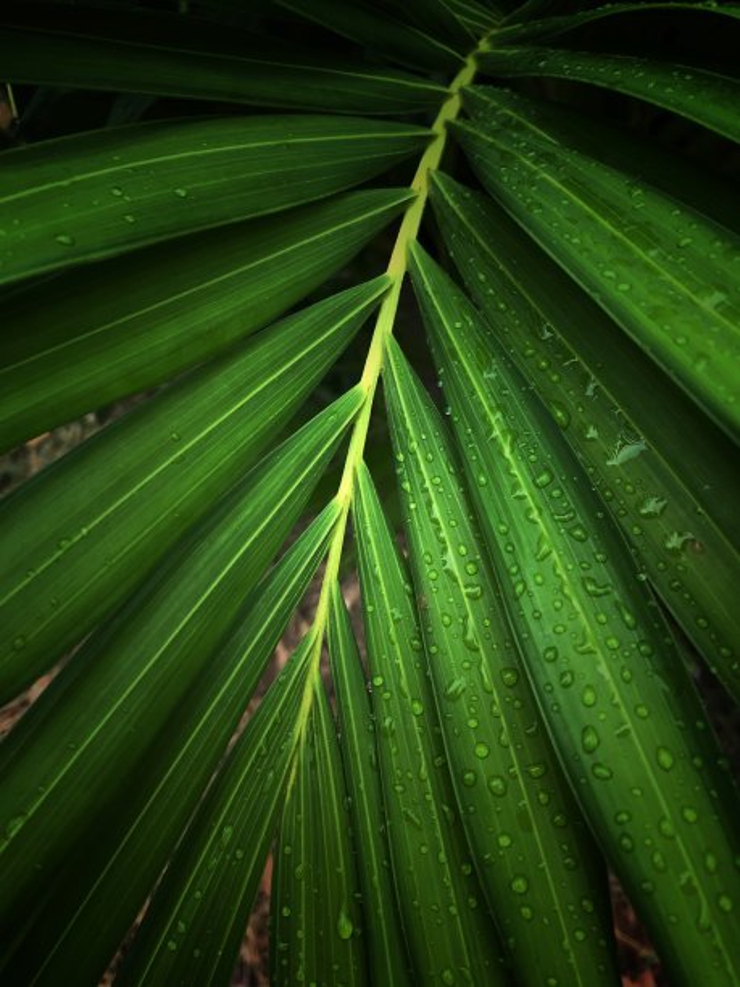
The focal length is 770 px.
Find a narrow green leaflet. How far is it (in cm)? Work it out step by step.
Location: (365, 805)
Edge pixels: (336, 586), (390, 986)
Size in pixels = sqrt((390 - 336)^2 + (986 - 586)^2) = 404 px
True size ≈ 14.0 cm
Depth = focal length * true size / size in pixels = 770 * 14.0 / 404 = 26.7 cm
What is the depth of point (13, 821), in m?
0.237
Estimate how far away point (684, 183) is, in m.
0.260
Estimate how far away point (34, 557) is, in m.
0.246
